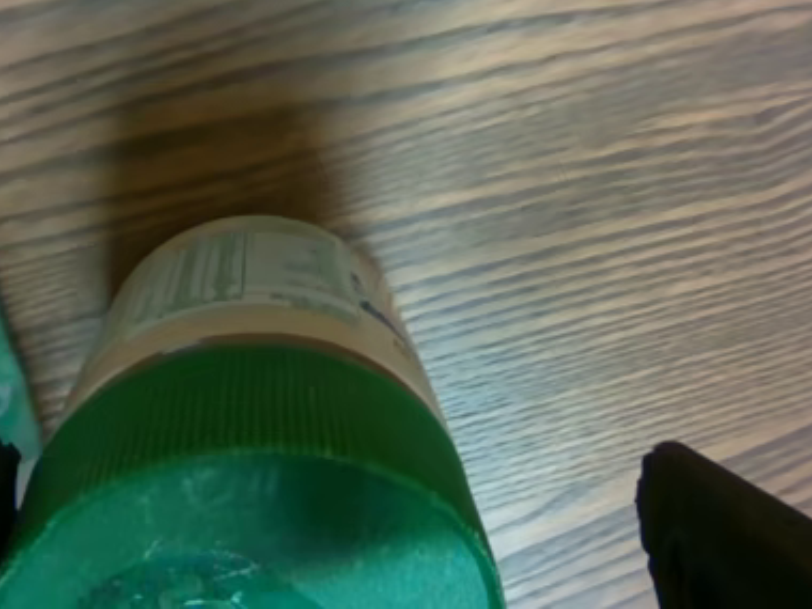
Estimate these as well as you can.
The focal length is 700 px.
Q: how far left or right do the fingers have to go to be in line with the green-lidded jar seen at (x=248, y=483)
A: Left by 0.010 metres.
